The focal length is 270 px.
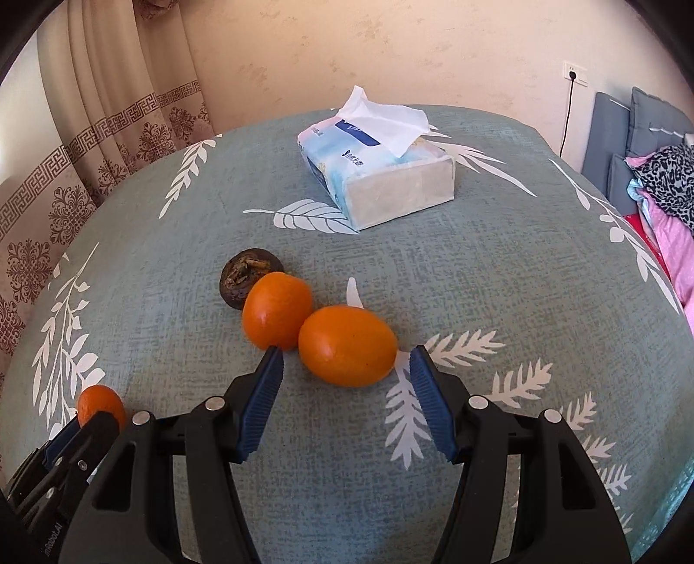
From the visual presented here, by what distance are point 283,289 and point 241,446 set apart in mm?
76

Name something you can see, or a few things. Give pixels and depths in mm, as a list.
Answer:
- dark brown fruit [243,278]: 148 mm
- tissue pack [377,174]: 160 mm
- oval orange fruit [347,352]: 106 mm

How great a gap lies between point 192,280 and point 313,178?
0.495 feet

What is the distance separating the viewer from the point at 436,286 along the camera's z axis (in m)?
0.152

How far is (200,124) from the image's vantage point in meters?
0.734

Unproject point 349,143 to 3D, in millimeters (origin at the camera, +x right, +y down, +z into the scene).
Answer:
(4, -107, 183)

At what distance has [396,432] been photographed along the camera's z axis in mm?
106

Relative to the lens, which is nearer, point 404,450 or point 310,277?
point 404,450

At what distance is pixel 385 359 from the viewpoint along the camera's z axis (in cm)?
10.9

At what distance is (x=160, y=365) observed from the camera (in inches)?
5.50

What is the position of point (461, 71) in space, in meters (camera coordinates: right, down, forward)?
(0.427, -0.774, 0.667)

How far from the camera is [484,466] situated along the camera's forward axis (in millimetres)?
48

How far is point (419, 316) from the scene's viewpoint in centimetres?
14.1

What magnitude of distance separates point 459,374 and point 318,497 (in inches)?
3.50

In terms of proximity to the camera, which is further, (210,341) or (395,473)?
(210,341)

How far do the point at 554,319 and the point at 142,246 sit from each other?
0.362m

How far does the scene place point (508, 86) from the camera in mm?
672

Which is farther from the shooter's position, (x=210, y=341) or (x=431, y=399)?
(x=210, y=341)
